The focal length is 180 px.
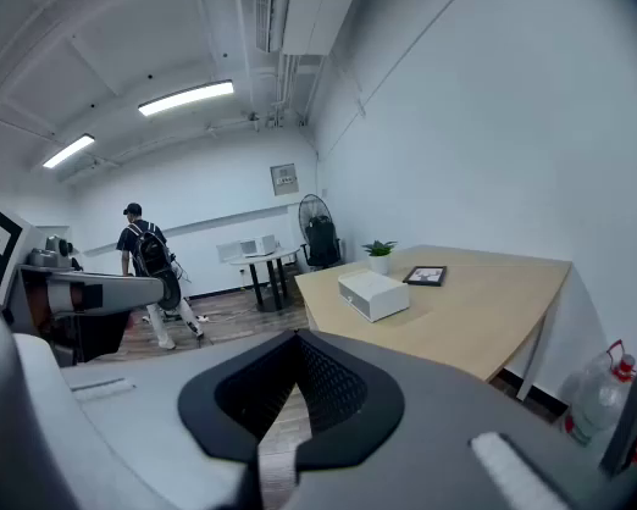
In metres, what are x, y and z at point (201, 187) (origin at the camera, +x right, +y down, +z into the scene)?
(-2.171, -1.261, 2.920)

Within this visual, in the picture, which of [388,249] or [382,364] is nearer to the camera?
[382,364]

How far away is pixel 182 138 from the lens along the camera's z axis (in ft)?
8.374

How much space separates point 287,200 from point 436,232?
2.696 meters

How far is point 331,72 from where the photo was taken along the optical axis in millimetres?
1766

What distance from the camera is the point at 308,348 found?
0.289 feet

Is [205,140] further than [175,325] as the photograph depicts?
Yes

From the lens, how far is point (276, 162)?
10.400ft

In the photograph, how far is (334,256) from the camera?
9.932 feet

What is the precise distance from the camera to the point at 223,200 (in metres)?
3.060

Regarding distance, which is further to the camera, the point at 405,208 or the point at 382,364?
the point at 405,208

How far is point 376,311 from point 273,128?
376.4cm

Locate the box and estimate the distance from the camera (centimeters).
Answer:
(372,295), 52.4 centimeters

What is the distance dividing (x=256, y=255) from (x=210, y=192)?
5.827 feet

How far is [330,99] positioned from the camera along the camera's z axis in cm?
208.6

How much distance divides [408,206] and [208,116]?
11.622 feet

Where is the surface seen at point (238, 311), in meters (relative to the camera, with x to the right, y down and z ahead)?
(-1.150, 0.843, 2.492)

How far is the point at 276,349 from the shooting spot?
0.264ft
